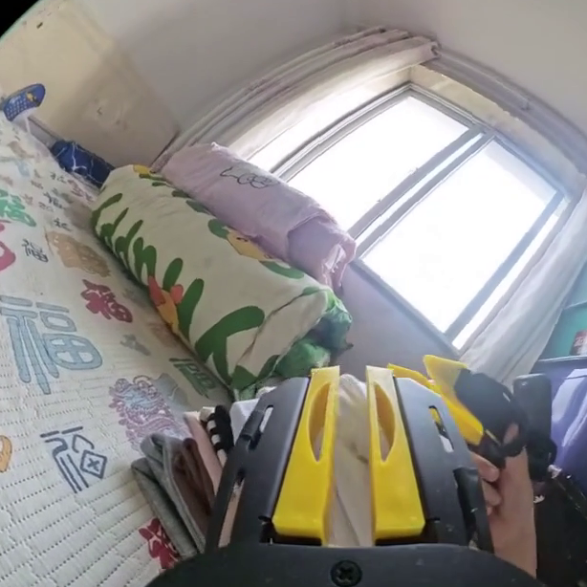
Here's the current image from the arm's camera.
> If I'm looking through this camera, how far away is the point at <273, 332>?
~48.4 cm
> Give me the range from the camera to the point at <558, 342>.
~62.7 cm
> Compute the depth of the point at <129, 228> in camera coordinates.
~64.1 cm
